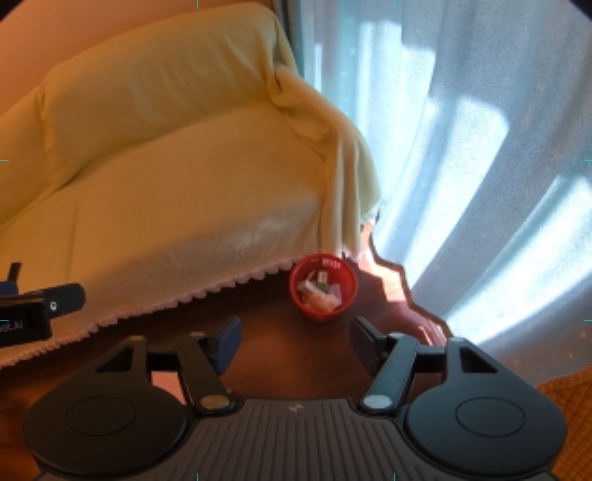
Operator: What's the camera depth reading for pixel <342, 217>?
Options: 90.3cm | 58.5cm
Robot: 58.5cm
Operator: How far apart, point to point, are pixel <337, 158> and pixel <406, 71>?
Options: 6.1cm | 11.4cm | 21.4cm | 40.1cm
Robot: 21.4cm
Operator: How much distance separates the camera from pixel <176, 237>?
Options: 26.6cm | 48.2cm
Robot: 48.2cm
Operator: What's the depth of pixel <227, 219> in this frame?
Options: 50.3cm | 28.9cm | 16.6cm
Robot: 50.3cm
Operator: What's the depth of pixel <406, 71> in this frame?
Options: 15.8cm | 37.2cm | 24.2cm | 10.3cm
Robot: 37.2cm
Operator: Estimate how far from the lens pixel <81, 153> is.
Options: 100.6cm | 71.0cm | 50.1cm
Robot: 50.1cm
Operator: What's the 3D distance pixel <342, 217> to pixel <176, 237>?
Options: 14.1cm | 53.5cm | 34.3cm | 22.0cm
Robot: 34.3cm
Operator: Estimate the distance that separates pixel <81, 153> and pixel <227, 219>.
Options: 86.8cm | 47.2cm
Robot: 47.2cm
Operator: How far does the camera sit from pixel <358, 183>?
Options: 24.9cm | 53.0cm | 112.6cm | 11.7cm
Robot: 53.0cm
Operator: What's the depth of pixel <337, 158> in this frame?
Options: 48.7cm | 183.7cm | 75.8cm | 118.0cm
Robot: 48.7cm
